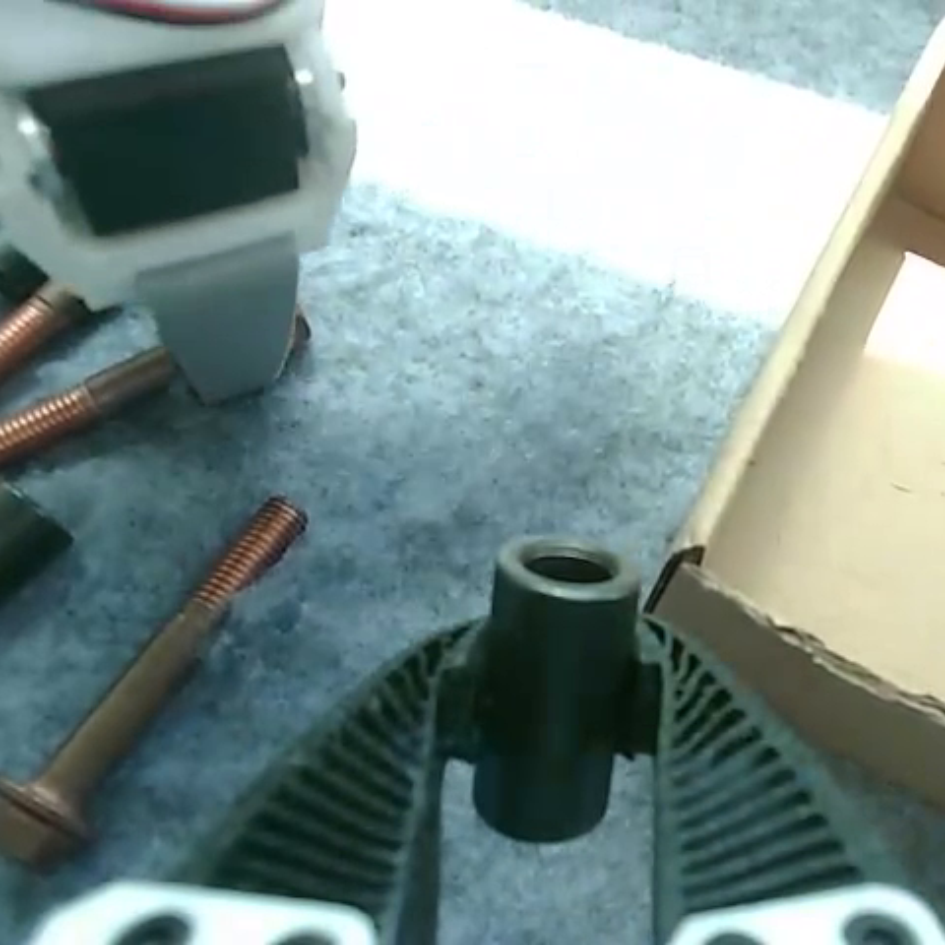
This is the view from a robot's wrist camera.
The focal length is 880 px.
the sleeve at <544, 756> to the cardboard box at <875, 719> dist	2.5 inches
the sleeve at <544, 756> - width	0.8 inches
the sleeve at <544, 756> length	1.5 inches
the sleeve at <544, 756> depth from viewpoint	4.2 inches
